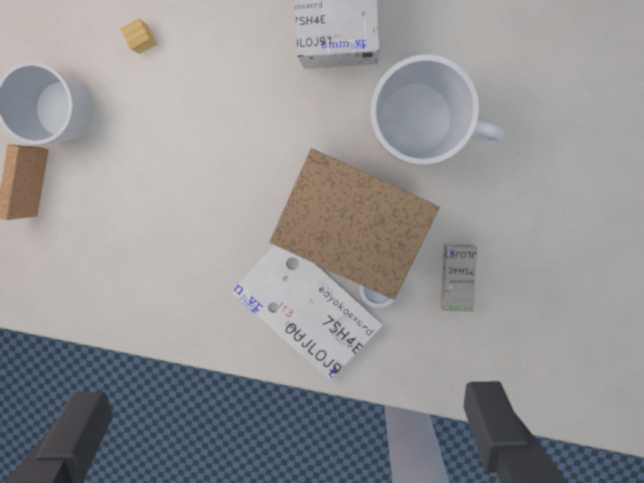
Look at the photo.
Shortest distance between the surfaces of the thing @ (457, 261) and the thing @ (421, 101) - 8 centimetres
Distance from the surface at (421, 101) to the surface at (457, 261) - 15 centimetres
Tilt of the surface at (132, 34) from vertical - 90°
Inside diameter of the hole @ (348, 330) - 3 centimetres
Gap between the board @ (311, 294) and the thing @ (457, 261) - 6 centimetres
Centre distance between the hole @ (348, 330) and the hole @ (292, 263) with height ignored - 8 centimetres
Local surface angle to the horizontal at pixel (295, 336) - 0°
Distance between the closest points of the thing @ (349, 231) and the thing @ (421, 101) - 2 centimetres
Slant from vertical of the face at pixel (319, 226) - 90°
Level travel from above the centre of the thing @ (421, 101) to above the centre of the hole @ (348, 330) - 21 centimetres
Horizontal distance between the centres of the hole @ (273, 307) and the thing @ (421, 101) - 22 centimetres
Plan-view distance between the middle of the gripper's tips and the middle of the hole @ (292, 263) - 5 centimetres
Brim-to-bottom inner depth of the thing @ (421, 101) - 7 centimetres
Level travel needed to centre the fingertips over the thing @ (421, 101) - 13 centimetres
